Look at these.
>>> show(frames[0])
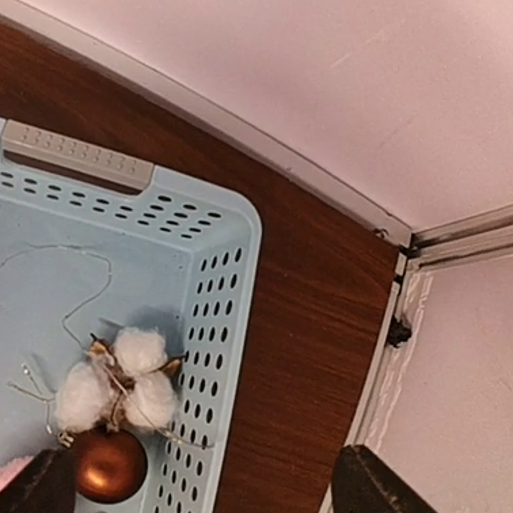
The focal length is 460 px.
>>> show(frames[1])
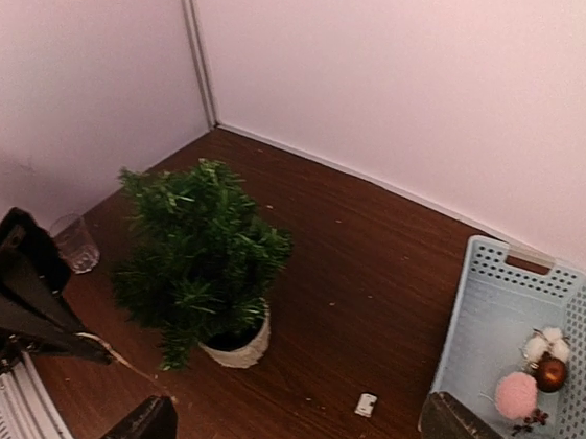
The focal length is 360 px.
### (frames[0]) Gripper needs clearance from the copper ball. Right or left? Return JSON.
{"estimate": "right"}

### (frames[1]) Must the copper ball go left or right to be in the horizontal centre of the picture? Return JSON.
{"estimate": "left"}

